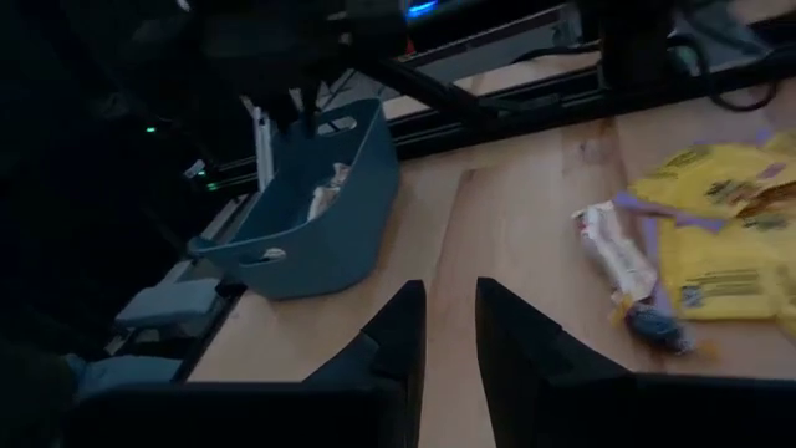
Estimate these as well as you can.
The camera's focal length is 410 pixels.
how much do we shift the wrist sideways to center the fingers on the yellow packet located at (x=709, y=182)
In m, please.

right: 0.175

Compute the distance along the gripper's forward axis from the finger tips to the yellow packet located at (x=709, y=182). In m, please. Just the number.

0.140

